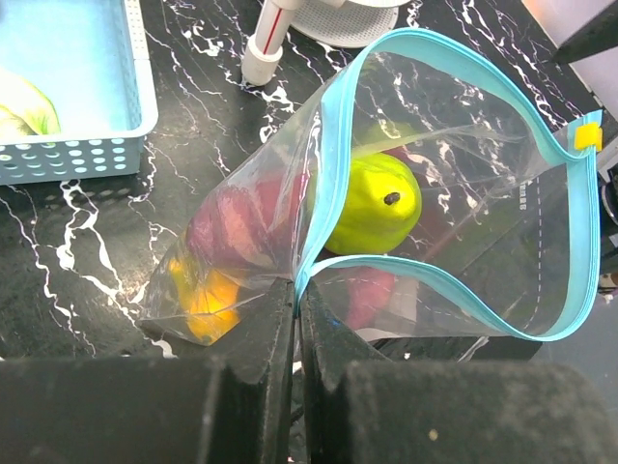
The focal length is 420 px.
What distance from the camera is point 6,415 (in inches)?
1.19

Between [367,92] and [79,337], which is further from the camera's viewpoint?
[79,337]

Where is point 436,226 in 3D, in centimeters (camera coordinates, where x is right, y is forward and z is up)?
(7.5, 24.5, 0.3)

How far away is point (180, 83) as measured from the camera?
41.1 centimetres

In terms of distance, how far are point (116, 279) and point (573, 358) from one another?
1.627 feet

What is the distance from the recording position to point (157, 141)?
0.384 meters

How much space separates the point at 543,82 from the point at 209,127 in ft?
1.687

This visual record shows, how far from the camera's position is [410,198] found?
232 mm

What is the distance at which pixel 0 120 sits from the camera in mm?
277

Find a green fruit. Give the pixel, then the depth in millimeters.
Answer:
(376, 203), 231 millimeters

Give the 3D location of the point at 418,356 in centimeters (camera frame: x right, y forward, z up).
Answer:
(10.9, 41.5, -12.3)

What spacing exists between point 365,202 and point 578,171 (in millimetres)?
105

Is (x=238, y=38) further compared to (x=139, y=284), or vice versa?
(x=238, y=38)

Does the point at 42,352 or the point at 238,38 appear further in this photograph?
the point at 238,38

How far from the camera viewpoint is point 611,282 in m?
0.539

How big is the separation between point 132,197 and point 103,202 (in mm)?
24

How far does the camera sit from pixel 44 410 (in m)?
0.031

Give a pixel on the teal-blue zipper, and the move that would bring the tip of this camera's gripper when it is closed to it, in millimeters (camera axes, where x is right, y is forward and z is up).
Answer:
(337,156), offset (14, -17, 43)

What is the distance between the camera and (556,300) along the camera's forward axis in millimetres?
196
